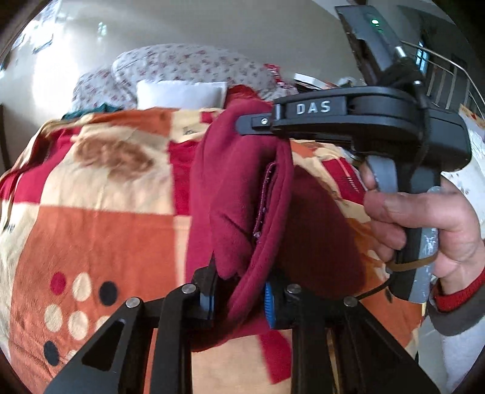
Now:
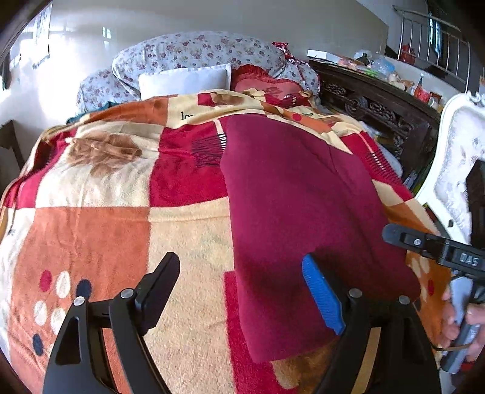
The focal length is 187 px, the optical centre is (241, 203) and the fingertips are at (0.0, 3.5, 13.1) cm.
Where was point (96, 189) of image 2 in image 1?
[117, 194]
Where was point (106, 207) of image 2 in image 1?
[129, 212]
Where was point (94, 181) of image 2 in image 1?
[115, 185]
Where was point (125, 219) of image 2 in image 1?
[149, 225]
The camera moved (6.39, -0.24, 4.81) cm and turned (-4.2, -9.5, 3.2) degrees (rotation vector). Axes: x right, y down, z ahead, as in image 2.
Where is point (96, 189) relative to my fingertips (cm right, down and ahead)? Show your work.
In image 1: (117, 194)
Lens distortion: too large to triangulate
Depth by eye ≈ 20.7 cm
Right of the camera ≈ -20.7 cm
Down from the camera ≈ -2.1 cm
Offset = (right, down, depth) - fingertips = (-20.7, -2.1, 20.7) - (0.0, 3.5, 13.1) = (-20.7, -5.6, 7.6) cm
Between the fingers? no
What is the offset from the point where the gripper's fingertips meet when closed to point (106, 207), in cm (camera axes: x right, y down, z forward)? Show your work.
In image 1: (129, 212)
Lens distortion: too large to triangulate
Depth by eye ≈ 20.4 cm
Right of the camera ≈ -18.2 cm
Down from the camera ≈ 0.4 cm
Offset = (right, down, depth) - fingertips = (-18.2, 0.4, 20.4) - (0.0, 3.5, 13.1) = (-18.2, -3.1, 7.3) cm
Between the fingers? no
